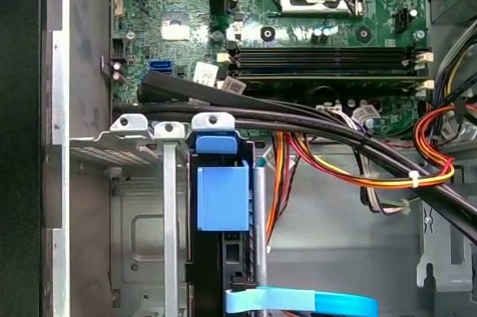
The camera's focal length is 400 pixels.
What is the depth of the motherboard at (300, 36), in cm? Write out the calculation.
True size ≈ 24.2 cm
Opposite edges: (112, 36), (426, 36)
Size in pixels = 426 - 112 = 314 px
Depth = focal length * true size / size in pixels = 400 * 24.2 / 314 = 30.8 cm
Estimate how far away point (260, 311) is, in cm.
16.2
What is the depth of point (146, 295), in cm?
30.8
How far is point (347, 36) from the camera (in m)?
0.304
